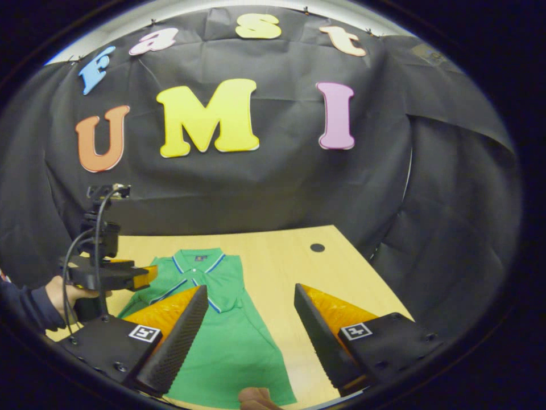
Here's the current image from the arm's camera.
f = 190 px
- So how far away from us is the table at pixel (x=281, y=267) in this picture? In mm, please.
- Looks like 531 millimeters.
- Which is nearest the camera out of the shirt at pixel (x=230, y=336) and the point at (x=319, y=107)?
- That's the shirt at pixel (x=230, y=336).
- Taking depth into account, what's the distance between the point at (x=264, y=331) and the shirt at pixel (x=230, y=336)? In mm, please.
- 75 millimeters or so.
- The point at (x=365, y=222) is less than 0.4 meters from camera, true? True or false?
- False
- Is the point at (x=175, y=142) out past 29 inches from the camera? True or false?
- False
